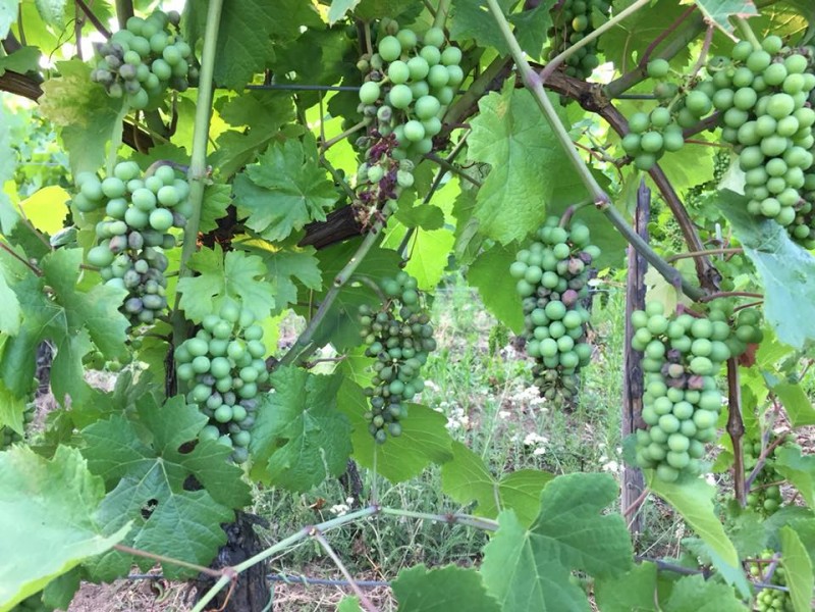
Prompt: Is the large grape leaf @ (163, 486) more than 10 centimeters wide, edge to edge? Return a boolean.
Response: True

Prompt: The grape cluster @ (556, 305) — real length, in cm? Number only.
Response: 15.3

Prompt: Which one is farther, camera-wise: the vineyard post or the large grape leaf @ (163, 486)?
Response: vineyard post

